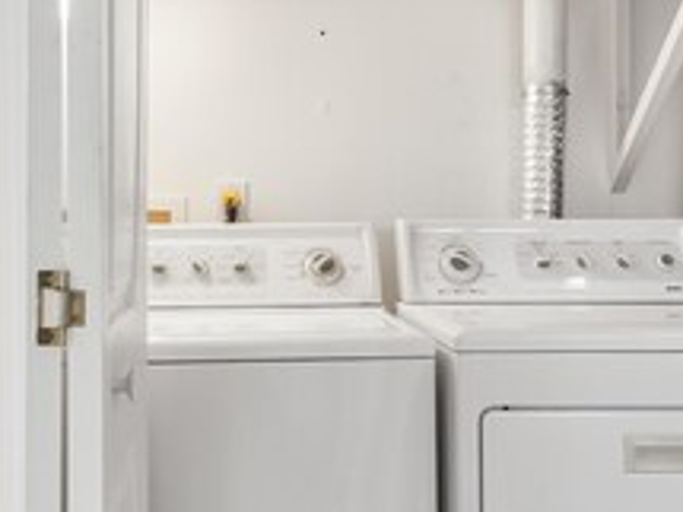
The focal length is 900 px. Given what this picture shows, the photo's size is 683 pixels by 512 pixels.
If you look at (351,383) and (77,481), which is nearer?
(77,481)

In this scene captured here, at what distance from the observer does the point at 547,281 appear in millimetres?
2009

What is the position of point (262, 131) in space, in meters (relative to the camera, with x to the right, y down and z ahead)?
(-0.20, -0.31, 2.22)

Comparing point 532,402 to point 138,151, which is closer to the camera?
point 138,151

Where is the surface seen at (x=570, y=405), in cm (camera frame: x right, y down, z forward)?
(37, 24, 152)

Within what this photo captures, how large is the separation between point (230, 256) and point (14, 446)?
3.38 feet

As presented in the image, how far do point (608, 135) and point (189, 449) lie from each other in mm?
1385

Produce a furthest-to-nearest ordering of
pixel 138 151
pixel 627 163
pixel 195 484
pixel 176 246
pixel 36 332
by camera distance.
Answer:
1. pixel 627 163
2. pixel 176 246
3. pixel 195 484
4. pixel 138 151
5. pixel 36 332

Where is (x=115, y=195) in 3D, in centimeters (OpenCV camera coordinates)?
(-25, -7, 98)

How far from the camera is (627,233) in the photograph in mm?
2068

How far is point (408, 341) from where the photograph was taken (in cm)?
155

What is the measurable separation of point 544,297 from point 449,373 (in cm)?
51

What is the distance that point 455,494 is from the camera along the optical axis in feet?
5.02

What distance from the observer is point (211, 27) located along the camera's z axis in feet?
7.16

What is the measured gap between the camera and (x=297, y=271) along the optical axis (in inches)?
78.1

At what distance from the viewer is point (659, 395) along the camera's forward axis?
1536 mm

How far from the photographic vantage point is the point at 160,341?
1.50 m

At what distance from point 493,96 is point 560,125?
188 millimetres

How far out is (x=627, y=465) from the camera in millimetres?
1534

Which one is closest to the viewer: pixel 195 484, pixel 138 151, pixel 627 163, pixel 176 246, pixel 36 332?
pixel 36 332

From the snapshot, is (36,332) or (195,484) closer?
(36,332)

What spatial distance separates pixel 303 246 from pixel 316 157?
330 millimetres

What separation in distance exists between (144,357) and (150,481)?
273mm
